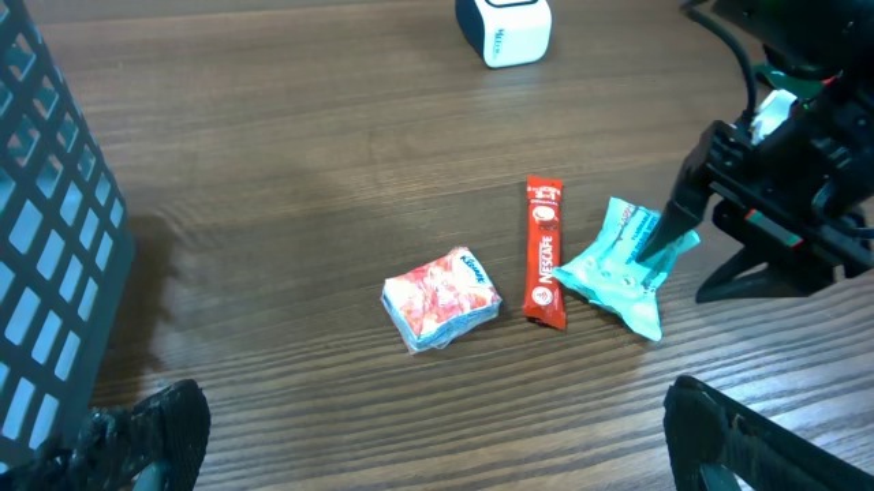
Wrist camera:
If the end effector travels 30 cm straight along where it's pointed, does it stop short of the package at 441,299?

no

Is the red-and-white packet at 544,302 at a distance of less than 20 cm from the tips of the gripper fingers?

no

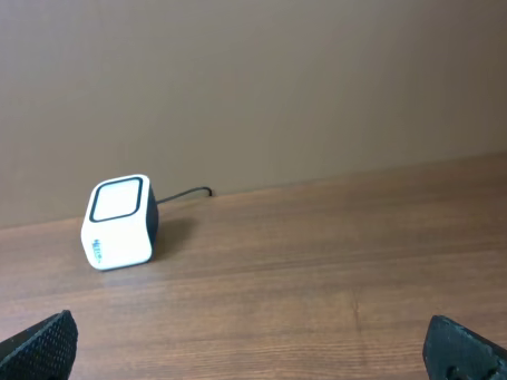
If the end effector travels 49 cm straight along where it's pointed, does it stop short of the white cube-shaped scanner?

no

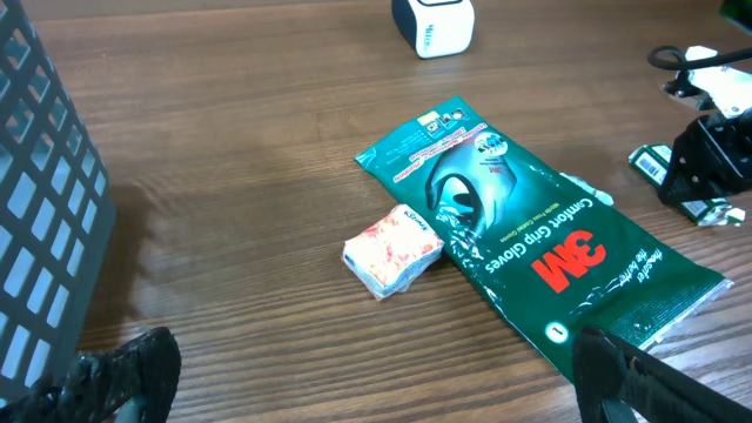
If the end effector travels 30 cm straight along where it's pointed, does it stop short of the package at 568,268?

no

